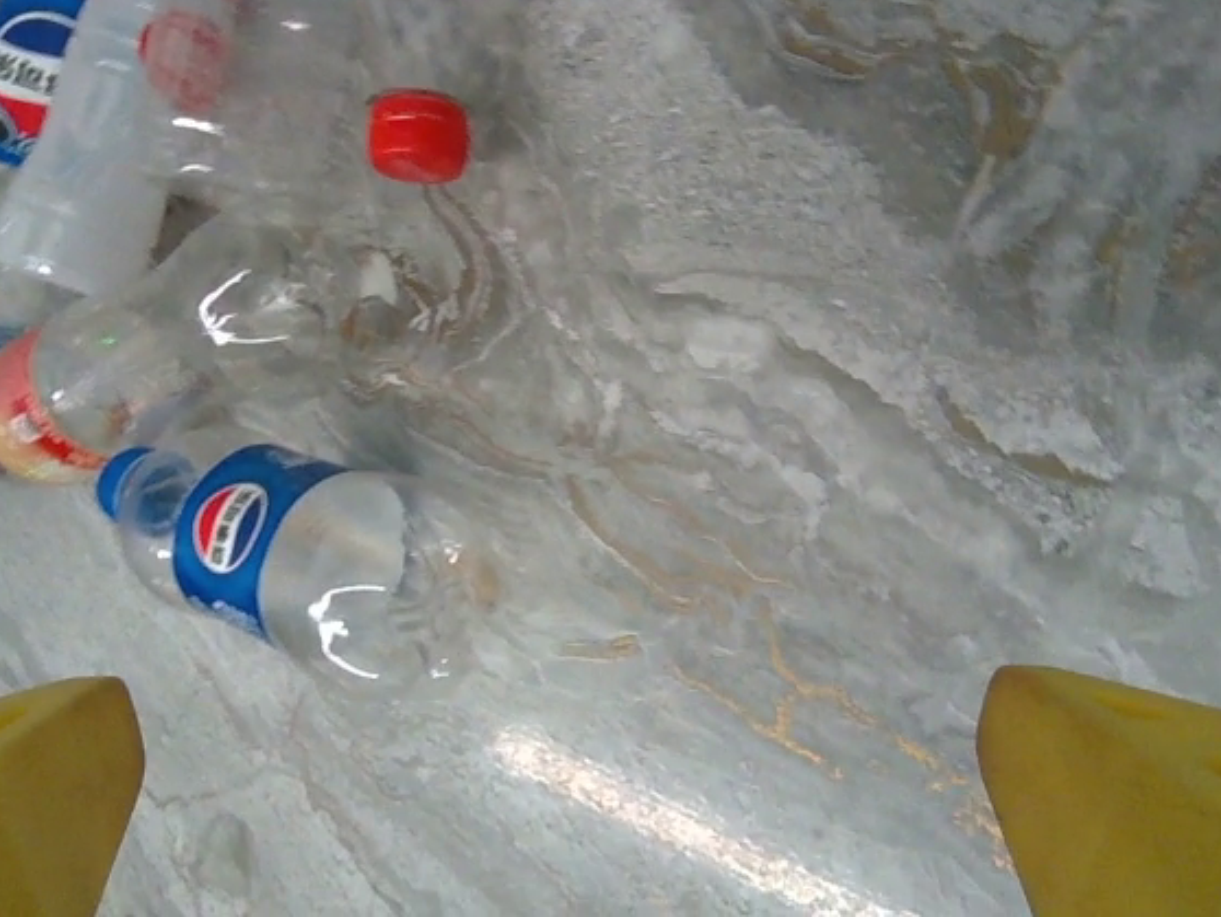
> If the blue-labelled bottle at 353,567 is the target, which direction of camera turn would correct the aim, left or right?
left
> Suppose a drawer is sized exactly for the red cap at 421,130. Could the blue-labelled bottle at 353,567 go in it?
no
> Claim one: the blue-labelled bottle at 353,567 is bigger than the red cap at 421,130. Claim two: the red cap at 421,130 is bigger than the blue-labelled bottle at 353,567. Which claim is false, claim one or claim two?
claim two
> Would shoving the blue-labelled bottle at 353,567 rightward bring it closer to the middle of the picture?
yes
